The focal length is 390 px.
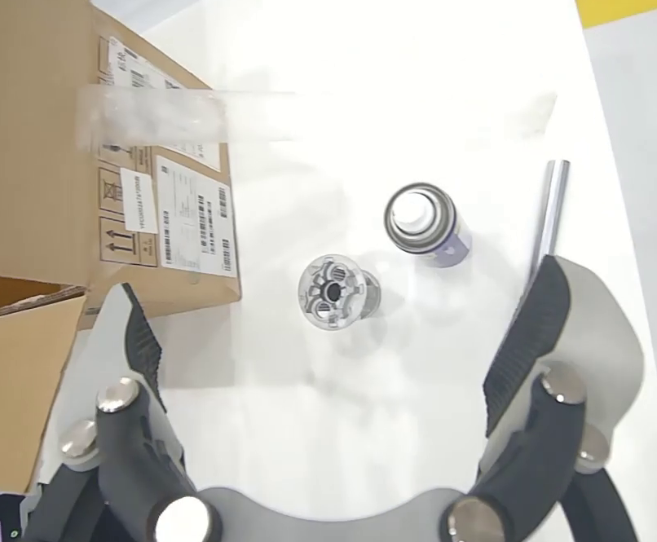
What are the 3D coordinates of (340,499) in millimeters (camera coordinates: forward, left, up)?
(346, -9, -197)

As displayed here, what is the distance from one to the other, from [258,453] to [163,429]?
338 mm

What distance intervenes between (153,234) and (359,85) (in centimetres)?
22.7

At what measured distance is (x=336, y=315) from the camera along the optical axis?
0.29 meters

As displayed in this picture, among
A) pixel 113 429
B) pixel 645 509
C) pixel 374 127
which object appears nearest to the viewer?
pixel 113 429

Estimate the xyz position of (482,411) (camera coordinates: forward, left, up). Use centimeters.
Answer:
(29.9, -11.5, -11.0)

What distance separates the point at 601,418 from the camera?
7.8 cm

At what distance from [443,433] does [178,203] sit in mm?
290

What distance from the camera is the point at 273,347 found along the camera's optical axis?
15.28 inches

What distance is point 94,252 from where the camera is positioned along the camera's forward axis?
0.27 m

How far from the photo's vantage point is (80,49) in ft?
0.92

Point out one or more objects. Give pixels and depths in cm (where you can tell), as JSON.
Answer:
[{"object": "spool", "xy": [336, 293], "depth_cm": 30.1}, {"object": "can", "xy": [426, 224], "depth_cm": 22.5}, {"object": "white table", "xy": [410, 15], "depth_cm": 34.3}, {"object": "clear plastic strip", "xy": [166, 116]}, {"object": "rod", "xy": [551, 212], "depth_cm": 28.3}]

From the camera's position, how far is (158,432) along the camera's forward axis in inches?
3.14

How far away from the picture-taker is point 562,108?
0.936ft

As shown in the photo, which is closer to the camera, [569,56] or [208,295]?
[569,56]

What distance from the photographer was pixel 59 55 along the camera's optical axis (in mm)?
263

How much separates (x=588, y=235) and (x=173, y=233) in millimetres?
328

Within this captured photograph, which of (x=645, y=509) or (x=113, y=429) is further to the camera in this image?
(x=645, y=509)
